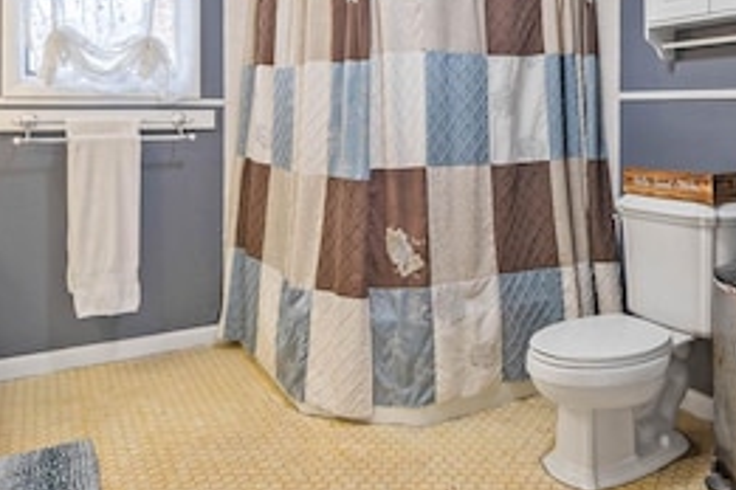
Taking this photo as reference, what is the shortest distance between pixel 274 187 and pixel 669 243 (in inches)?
61.9

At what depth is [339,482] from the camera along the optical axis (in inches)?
89.4

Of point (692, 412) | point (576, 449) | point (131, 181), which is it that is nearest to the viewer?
point (576, 449)

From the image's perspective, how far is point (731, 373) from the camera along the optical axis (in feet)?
6.75

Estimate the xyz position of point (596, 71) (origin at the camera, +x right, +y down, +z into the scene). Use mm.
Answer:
(970, -736, 2742)

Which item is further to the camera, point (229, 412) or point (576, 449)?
point (229, 412)

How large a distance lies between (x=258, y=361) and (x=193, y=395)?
337mm

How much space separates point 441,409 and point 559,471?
0.52 metres

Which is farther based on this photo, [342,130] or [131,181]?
[131,181]

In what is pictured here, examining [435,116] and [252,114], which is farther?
[252,114]

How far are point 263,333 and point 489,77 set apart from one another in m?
1.43

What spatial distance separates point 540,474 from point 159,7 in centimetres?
245

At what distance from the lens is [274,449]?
2480 millimetres

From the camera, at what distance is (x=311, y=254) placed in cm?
266

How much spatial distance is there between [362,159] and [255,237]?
34.7 inches

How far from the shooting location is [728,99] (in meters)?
2.26

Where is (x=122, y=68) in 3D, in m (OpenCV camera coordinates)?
(-1.08, -0.81, 3.06)

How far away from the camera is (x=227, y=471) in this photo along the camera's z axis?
235cm

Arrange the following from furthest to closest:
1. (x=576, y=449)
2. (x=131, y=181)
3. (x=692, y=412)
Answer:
(x=131, y=181)
(x=692, y=412)
(x=576, y=449)

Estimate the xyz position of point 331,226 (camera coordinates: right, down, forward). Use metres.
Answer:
(-0.12, -0.09, 2.56)

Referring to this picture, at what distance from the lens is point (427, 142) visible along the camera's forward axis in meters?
2.47

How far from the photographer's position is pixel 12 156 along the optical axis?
9.79ft

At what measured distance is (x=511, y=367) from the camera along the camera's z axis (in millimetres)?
2718
